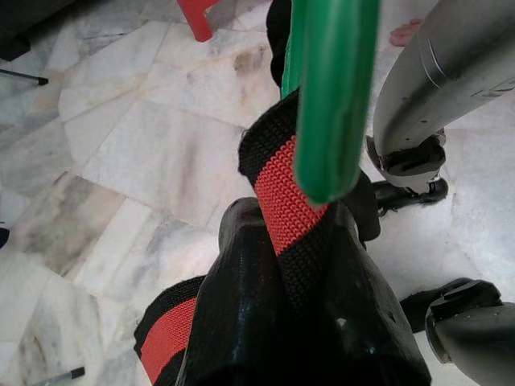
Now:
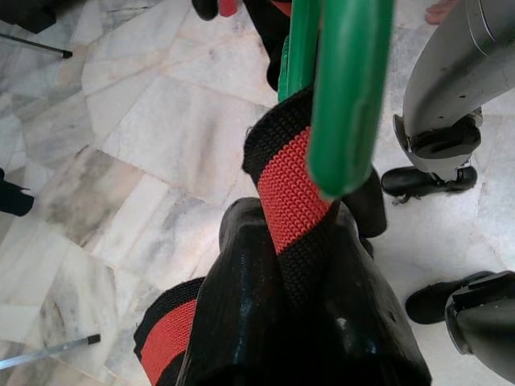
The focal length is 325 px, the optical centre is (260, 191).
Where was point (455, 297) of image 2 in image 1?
[432, 308]
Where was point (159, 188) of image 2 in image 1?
[142, 212]
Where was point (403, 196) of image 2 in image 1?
[381, 209]
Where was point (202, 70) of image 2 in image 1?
[180, 94]
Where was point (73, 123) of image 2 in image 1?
[51, 150]
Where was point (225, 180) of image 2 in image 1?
[208, 201]
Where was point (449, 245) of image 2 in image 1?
[427, 255]
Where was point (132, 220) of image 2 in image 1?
[115, 246]
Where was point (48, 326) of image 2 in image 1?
[28, 362]
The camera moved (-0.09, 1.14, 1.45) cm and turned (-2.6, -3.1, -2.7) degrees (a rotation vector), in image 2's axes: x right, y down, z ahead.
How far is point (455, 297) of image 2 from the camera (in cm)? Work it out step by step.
Same point in image 1: (432, 308)
Lens distortion: small
Without the rotation = (432, 308) rotated by (2.6, 3.1, 2.7) degrees = (447, 303)
Disparity in x = 447 - 455 = -8 px, too small to triangulate
Estimated depth ≈ 39.1 cm
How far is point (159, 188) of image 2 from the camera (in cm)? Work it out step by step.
Same point in image 1: (142, 212)
Lens distortion: small
Without the rotation = (142, 212) rotated by (2.6, 3.1, 2.7) degrees = (161, 192)
Disparity in y = 192 - 188 = 4 px, too small to triangulate
Estimated depth ≈ 99.1 cm
